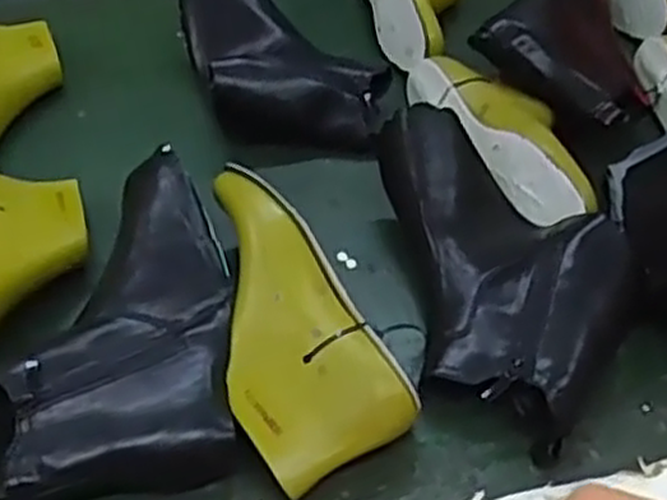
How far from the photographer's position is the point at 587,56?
2.676ft

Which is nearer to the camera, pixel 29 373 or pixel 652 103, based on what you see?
pixel 29 373

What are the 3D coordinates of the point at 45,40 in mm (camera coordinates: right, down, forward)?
(-284, -206, 857)

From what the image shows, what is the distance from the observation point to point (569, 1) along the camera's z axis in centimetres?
83.7

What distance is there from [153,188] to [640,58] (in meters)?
0.506

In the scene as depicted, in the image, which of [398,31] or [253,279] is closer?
[253,279]

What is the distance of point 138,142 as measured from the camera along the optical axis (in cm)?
79.4

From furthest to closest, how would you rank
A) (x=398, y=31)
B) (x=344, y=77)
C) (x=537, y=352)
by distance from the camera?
(x=398, y=31) → (x=344, y=77) → (x=537, y=352)

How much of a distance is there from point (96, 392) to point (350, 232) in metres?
0.258

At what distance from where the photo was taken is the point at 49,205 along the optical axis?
67.9cm

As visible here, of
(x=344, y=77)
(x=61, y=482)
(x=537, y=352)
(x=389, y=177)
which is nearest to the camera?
(x=61, y=482)

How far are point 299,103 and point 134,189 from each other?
18.3 centimetres

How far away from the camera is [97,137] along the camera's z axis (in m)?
0.800

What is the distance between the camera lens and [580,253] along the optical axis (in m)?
0.605

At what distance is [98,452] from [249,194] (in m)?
0.211

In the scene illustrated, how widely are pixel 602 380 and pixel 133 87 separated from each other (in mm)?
515

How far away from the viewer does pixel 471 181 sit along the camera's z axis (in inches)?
27.08

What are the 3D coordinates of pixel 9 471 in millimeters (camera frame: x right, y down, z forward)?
(-189, 129, 508)

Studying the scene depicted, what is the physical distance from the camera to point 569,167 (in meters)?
0.680

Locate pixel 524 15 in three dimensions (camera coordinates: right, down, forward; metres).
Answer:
(0.179, -0.219, 0.830)

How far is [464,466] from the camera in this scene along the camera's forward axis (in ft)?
1.859

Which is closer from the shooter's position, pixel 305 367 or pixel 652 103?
pixel 305 367

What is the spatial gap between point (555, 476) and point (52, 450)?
12.21 inches
